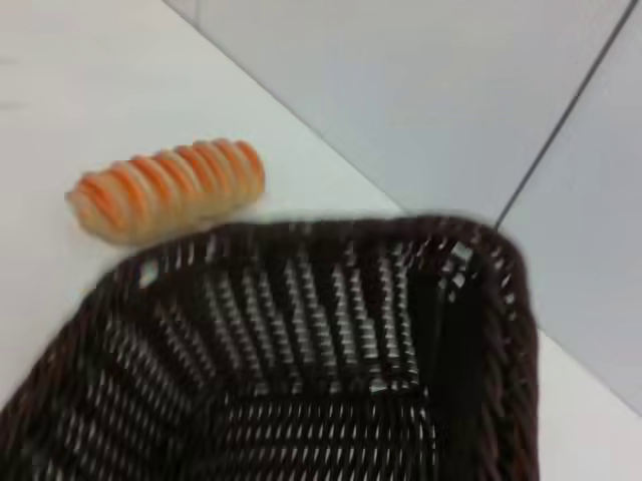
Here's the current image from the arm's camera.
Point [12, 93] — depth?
20.2 in.
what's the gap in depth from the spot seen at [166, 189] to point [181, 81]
6.2 in.
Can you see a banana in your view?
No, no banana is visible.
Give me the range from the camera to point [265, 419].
14.5 in.
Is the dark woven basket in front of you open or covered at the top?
The basket is open at the top.
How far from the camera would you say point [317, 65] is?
20.5 in.
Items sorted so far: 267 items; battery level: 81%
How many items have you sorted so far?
267 items
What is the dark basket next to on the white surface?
An orange-and-cream ridged item
